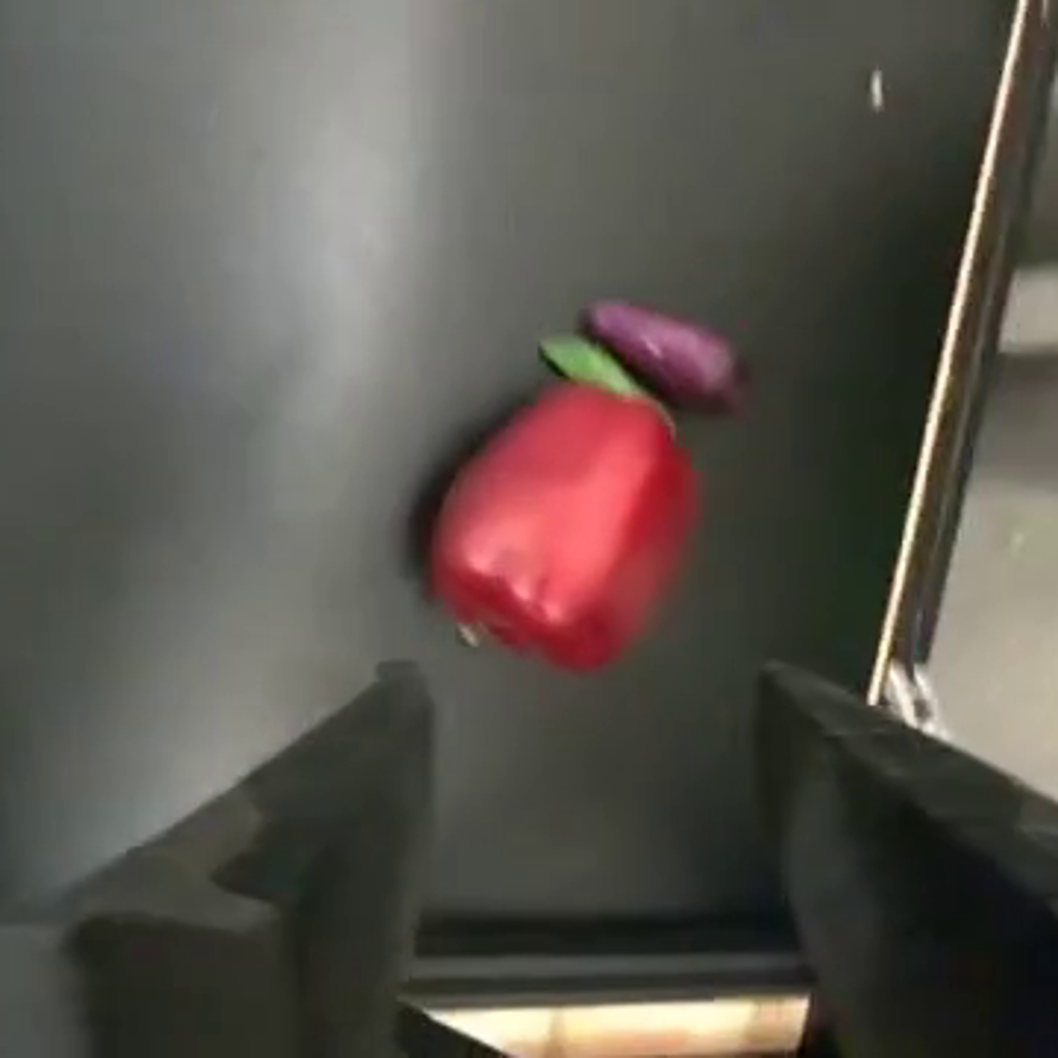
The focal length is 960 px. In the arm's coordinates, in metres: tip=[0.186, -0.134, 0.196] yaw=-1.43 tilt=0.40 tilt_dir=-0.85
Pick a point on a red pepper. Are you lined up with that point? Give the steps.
Red pepper: pixel (568, 527)
Where the gripper would land: (325, 518)
Error right in the image ≈ 0.056 m
Error up in the image ≈ 0.002 m
Image right, in the arm's axes = (cos(yaw), sin(yaw)) = (cos(-1.43), sin(-1.43)) = (0.140, -0.990)
Image up, in the arm's axes = (-sin(yaw), cos(yaw)) = (0.990, 0.140)
Move = error right × image right + error up × image up = 0.056 × (0.140, -0.990) + 0.002 × (0.990, 0.140) = (0.010, -0.055) m
Goal = tip + move = (0.186, -0.134) + (0.010, -0.055) = (0.196, -0.189) m
Length of the move = √(0.010² + (-0.055)²) = 0.056 m
Lined up (within 0.02 m)? 0.056 ≥ 0.02, so no
